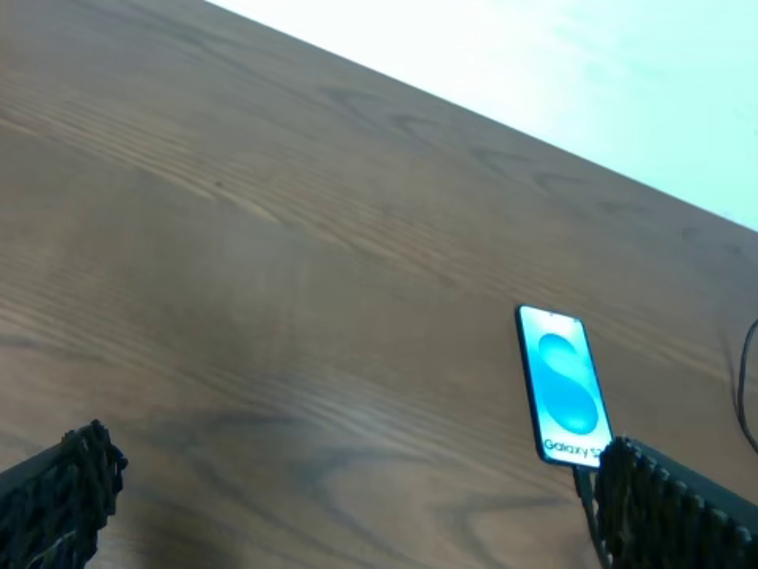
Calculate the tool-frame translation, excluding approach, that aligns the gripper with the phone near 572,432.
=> 18.4 cm to the right, then 23.5 cm down.
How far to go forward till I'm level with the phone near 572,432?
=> 26.8 cm.
